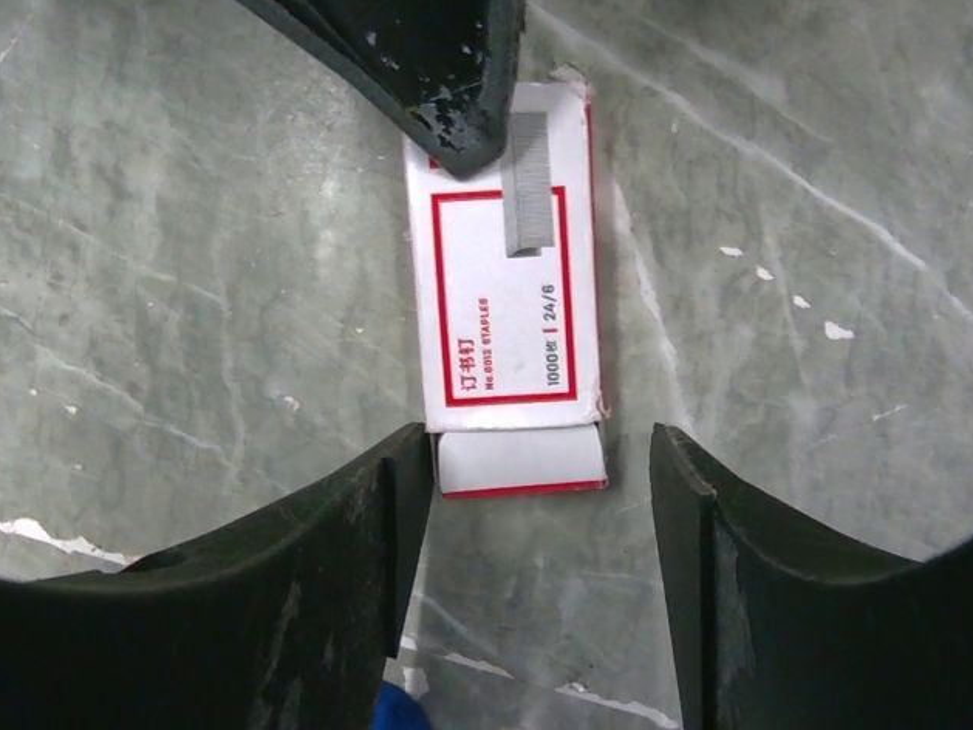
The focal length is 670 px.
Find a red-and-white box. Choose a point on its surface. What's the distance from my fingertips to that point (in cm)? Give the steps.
Where the fingertips would meet: at (540, 440), depth ≈ 14.9 cm
Red-and-white box: at (506, 305), depth ≈ 13.7 cm
Ahead = object depth - fingertip depth = 13.7 - 14.9 = -1.2 cm
Right of the fingertips ≈ -0.6 cm
Down from the fingertips ≈ -2.9 cm
Distance = √(ahead² + right² + down²) = √((-1.2)² + (-0.6)² + (-2.9)²) = 3.2 cm
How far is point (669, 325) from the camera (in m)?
0.152
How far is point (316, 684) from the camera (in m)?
0.080
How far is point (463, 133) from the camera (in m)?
0.122
